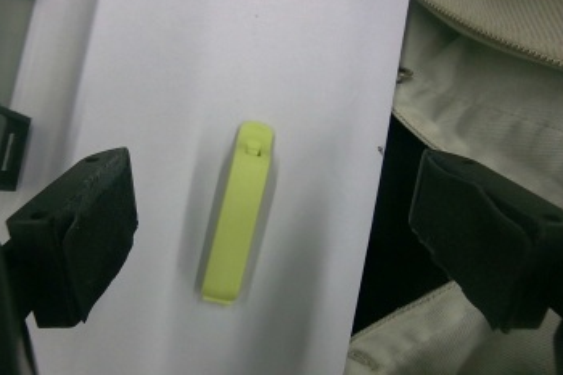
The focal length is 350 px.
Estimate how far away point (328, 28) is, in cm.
14.3
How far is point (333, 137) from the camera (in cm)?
14.0
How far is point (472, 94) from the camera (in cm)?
19.0
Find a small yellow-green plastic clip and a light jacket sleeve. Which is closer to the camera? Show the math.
Small yellow-green plastic clip: at (238, 222), depth ~ 12.6 cm
Light jacket sleeve: at (486, 86), depth ~ 18.5 cm
Comparison: 12.6 < 18.5
Closer: small yellow-green plastic clip
